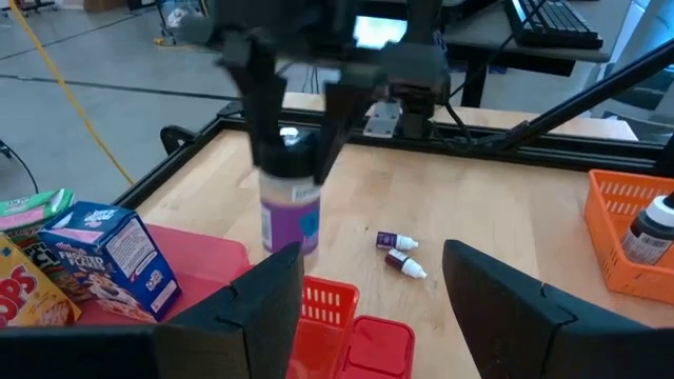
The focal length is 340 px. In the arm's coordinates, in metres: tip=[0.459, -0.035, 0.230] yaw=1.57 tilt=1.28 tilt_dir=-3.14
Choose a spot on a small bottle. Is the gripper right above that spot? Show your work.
Small bottle: at (398, 259)
Going straight down, the gripper lands: below the image
Error right in the image ~ 0.050 m
Error up in the image ~ 0.184 m
Image right, in the arm's axes = (cos(yaw), sin(yaw)) = (cos(1.57), sin(1.57)) = (0.001, 1.000)
Image up, in the arm's axes = (-sin(yaw), cos(yaw)) = (-1.000, 0.001)
Move = error right * image right + error up * image up = 0.050 * (0.001, 1.000) + 0.184 * (-1.000, 0.001) = (-0.184, 0.050) m
New position = tip + move = (0.459, -0.035) + (-0.184, 0.050) = (0.275, 0.015) m
Length of the move = sqrt((-0.184)**2 + 0.050**2) = 0.191 m
Lined up (within 0.02 m)? 0.191 >= 0.02, so no
